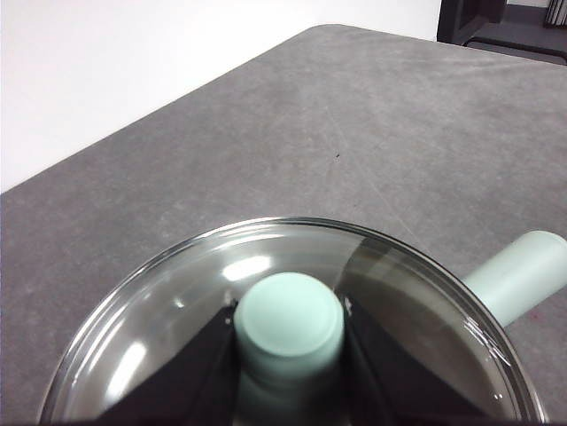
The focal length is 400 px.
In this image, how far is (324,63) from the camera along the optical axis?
67.1 cm

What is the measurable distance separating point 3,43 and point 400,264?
0.473 meters

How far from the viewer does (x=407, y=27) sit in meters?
1.111

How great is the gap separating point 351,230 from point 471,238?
24.1cm

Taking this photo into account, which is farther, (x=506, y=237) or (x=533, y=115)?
(x=533, y=115)

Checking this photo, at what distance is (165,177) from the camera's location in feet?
1.557

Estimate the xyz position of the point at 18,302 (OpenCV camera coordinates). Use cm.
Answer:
(-23.9, 7.8, 35.5)

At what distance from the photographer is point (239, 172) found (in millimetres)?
471

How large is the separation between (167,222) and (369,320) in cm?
34.1

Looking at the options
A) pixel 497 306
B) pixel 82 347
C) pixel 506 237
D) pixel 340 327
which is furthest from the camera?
pixel 506 237

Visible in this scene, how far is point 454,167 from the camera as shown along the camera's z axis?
448 millimetres

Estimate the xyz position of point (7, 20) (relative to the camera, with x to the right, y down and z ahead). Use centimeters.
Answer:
(-29.3, -19.9, 41.4)

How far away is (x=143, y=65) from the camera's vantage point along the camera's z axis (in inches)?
21.88

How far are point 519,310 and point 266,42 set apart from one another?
651 mm

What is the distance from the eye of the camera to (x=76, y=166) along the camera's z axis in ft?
1.654

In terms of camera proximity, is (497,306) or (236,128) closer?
(497,306)

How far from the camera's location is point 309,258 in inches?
6.79
